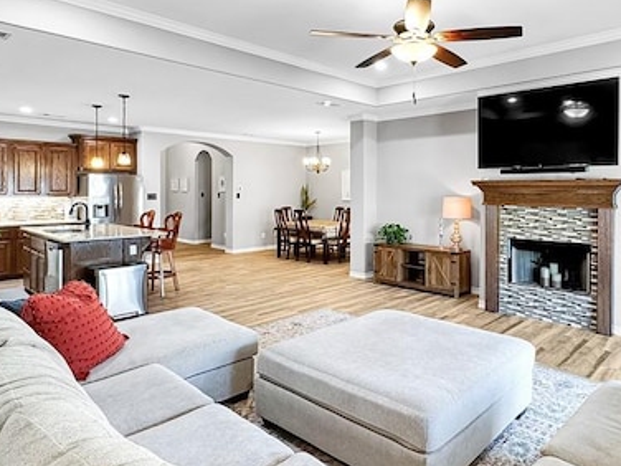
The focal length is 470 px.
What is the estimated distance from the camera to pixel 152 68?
4578 millimetres

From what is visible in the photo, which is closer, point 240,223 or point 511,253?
point 511,253

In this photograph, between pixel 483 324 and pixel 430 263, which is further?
pixel 430 263

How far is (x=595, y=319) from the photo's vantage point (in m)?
4.38

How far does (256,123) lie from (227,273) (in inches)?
102

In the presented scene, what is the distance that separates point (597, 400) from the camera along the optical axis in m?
1.98

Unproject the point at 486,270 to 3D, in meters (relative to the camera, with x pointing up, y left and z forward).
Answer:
(-0.43, -2.08, 5.28)

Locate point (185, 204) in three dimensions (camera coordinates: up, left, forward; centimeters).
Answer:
(78, 308, 1248)

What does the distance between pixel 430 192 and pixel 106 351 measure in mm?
4869

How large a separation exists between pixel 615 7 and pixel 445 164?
123 inches

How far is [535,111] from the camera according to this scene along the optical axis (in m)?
4.62

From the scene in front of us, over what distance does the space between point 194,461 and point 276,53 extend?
3973 millimetres

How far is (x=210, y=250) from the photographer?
10985 millimetres

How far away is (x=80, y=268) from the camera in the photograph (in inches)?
204

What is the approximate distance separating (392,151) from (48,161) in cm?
579

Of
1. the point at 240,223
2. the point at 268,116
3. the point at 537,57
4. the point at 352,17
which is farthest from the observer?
the point at 240,223

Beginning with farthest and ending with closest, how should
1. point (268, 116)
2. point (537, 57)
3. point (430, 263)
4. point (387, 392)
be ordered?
1. point (268, 116)
2. point (430, 263)
3. point (537, 57)
4. point (387, 392)

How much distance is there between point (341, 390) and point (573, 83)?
12.8 ft

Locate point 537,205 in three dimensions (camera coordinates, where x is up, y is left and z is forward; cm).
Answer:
(30, -245, 473)

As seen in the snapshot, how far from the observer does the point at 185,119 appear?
26.1 ft

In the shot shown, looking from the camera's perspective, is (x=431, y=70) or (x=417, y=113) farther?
(x=417, y=113)

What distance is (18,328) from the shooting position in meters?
1.99

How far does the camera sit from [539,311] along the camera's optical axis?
4.85 meters
